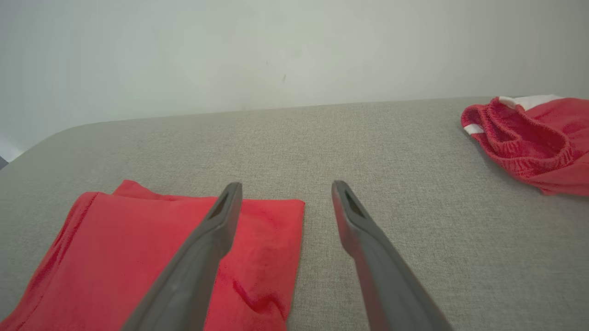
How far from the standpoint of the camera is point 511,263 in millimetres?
158

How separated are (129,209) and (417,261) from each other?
0.243 metres

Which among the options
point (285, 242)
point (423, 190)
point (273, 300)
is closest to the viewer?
point (273, 300)

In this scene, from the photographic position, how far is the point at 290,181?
24.1cm

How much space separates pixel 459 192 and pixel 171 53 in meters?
0.608

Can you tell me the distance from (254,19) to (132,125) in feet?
1.043

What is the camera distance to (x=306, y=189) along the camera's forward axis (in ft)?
0.757

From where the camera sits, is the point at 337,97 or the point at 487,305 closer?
the point at 487,305

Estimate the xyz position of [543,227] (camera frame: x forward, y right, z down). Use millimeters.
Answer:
(172, 203, 37)

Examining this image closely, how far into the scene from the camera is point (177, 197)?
23.8 cm

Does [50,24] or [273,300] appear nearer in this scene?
[273,300]

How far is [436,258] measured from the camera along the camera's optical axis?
167 millimetres

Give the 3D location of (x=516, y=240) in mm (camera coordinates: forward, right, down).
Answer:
(168, 174, 46)

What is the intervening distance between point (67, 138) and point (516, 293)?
0.712 metres

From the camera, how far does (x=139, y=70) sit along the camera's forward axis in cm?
53.9

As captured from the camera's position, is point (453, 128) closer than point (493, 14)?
Yes

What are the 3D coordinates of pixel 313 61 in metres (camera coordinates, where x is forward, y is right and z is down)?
(0.471, 0.040, -0.255)

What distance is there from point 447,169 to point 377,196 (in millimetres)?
83

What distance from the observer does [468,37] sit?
15.70 inches

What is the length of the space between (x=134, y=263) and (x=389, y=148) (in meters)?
0.272

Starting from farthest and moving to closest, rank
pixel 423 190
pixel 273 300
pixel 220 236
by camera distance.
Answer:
pixel 423 190 > pixel 273 300 > pixel 220 236

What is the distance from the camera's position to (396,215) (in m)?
0.196

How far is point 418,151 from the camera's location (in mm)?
251
